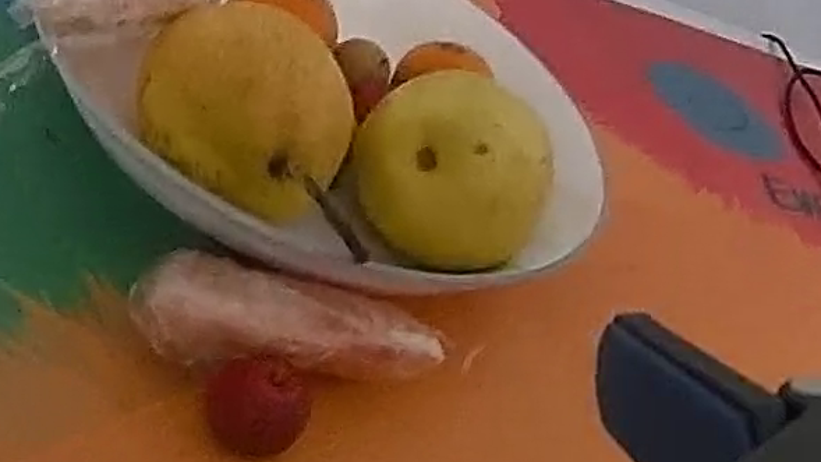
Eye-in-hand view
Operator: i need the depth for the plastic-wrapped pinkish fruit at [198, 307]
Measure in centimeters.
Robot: 24 cm from the camera.
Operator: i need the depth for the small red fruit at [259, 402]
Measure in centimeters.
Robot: 24 cm from the camera.
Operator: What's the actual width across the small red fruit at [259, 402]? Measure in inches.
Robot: Best guess: 1 in.
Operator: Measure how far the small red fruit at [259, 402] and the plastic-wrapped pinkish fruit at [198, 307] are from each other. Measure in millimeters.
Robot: roughly 27 mm
